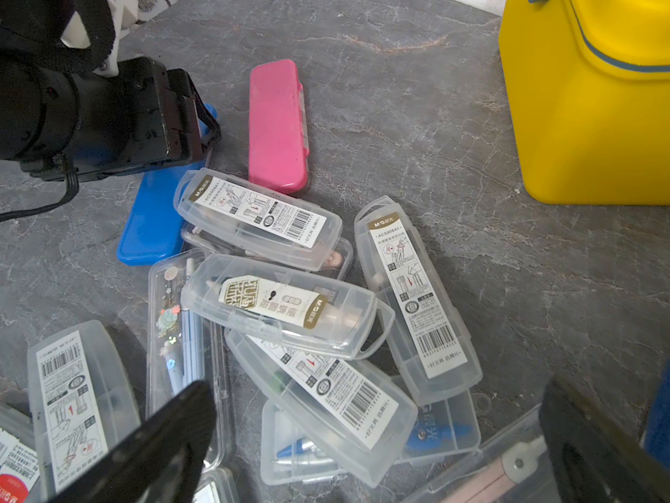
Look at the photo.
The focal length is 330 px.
Prompt: Does the yellow box near (x=667, y=66) fall outside a 10 cm radius around the gripper's fingertips? Answer yes or no.
Response: Yes

Prompt: Compared to the barcode sticker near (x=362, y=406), is the yellow box near (x=667, y=66) more to the left or to the right in this photo?
Response: Right

Prompt: Toward the barcode sticker, does the pink case near (x=278, y=147) need to move up or down in the image?
Response: Down

Prompt: which direction should the gripper slide sideways so it gets farther from the pink case near (x=278, y=147)?
Response: Right

Prompt: Would getting the barcode sticker to the pink case near (x=278, y=147) involve moving it closer to the camera or farther from the camera?
Response: Farther

